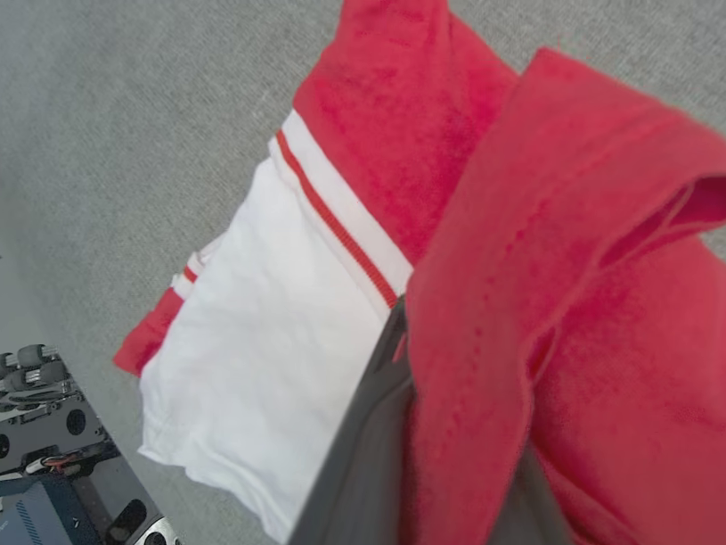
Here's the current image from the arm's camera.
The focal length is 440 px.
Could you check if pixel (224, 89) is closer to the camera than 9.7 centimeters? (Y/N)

N

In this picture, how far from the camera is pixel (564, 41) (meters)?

about 0.120 meters

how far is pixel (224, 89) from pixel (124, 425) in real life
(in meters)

about 0.137 meters

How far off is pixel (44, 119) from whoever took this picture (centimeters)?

about 21.5 centimeters

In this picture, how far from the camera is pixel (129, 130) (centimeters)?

about 18.9 centimeters

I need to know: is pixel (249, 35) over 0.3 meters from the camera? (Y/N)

N

